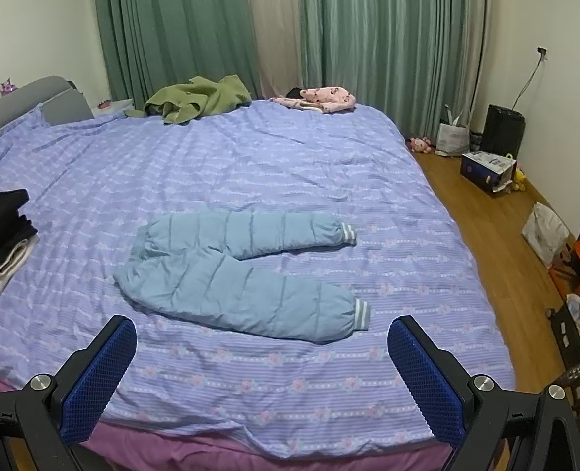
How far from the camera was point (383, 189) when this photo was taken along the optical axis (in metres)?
0.907

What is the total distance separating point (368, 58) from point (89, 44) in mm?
2416

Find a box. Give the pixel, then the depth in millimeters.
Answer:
[488,168], 1829 millimeters

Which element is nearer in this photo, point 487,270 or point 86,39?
point 487,270

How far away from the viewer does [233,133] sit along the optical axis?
1201 mm

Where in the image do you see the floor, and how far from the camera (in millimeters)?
(496, 231), 1587 millimeters

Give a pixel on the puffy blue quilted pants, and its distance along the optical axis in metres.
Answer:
(241, 275), 0.588 metres

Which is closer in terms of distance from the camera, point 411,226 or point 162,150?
point 411,226

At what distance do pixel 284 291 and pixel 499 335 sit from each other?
0.500m

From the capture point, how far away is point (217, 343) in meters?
0.498

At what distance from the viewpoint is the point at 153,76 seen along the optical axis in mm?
2160

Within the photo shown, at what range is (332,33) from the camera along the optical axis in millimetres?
1919

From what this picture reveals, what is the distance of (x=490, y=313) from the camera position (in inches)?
23.04

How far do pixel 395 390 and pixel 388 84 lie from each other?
2385mm

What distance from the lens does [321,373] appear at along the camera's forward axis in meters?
0.466

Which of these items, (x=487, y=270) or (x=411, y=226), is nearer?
(x=411, y=226)

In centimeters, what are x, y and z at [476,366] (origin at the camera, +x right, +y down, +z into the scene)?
(36.0, 24.7, 46.6)

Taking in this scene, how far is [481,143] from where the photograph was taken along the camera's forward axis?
2.137 metres

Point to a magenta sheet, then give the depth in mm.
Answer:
(257,465), 385 mm

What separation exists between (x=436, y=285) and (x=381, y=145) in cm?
72.1

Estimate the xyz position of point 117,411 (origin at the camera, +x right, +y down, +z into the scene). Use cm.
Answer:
(-28.1, 30.3, 39.5)

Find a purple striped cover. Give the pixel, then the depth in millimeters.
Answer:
[257,181], 905 millimeters
